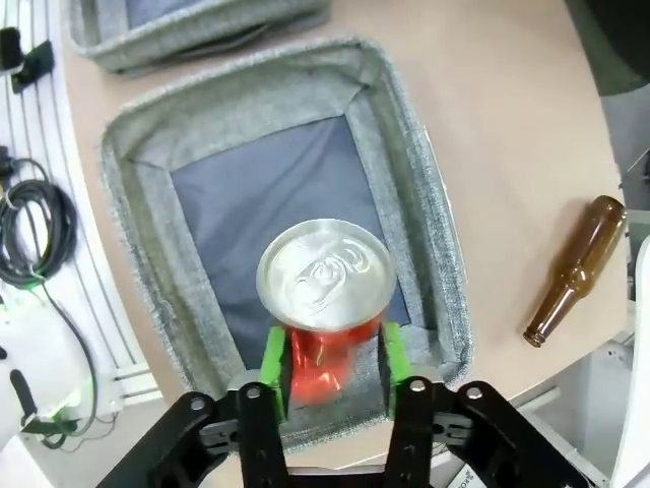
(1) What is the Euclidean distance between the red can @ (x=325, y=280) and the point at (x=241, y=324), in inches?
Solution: 7.8
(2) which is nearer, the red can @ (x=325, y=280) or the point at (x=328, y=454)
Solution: red can @ (x=325, y=280)
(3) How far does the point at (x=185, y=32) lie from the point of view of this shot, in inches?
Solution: 8.9
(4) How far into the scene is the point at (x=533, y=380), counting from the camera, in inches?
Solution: 15.3
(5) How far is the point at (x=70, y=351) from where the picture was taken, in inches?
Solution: 15.6
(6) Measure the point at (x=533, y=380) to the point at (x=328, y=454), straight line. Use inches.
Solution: 10.4
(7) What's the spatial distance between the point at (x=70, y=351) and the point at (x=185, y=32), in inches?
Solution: 16.3
